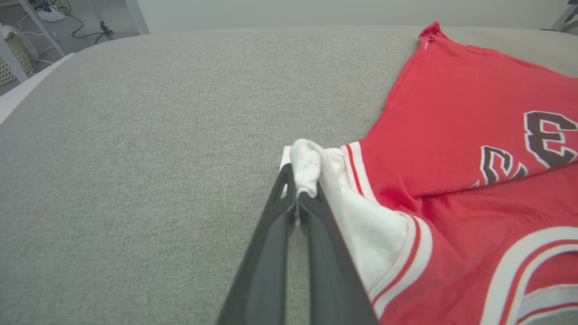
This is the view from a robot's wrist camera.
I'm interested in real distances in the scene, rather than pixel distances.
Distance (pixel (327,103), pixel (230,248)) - 161 millimeters
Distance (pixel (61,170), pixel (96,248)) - 89 millimeters
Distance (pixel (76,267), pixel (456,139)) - 315 millimeters
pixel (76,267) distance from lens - 137 millimeters
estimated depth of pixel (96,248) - 144 millimeters
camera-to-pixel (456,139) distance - 201 millimeters
